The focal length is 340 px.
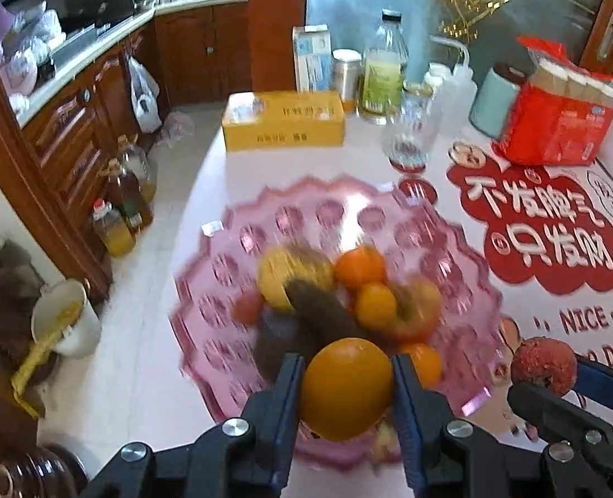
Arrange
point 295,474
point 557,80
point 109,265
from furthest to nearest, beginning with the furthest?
point 109,265 → point 557,80 → point 295,474

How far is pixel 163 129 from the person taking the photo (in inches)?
74.26

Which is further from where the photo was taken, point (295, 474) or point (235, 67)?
point (235, 67)

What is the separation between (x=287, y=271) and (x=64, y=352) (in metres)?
1.12

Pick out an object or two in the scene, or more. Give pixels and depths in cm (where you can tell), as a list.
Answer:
- yellow fruit [283,271]
- persimmon-like fruit [419,313]: 25.9 cm
- red fruit [544,365]: 11.5 cm
- drinking glass [410,135]
- pink scalloped fruit bowl [210,313]: 28.1 cm
- glass bottle [385,68]

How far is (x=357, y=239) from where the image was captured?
0.36m

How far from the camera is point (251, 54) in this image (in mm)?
552

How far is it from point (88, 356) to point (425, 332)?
122.7 cm

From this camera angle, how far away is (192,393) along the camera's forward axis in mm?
281

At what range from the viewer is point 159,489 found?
0.06 meters

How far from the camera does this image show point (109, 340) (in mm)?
1069

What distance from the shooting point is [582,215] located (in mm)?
439

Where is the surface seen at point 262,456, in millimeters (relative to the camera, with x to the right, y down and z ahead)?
(-12, 49, 70)

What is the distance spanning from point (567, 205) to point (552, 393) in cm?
49.9

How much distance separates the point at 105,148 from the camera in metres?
1.26

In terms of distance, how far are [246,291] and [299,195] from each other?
114 millimetres

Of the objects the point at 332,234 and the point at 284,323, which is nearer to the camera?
the point at 284,323

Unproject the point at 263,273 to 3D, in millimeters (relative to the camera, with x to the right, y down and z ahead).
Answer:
(-37, 20, 291)
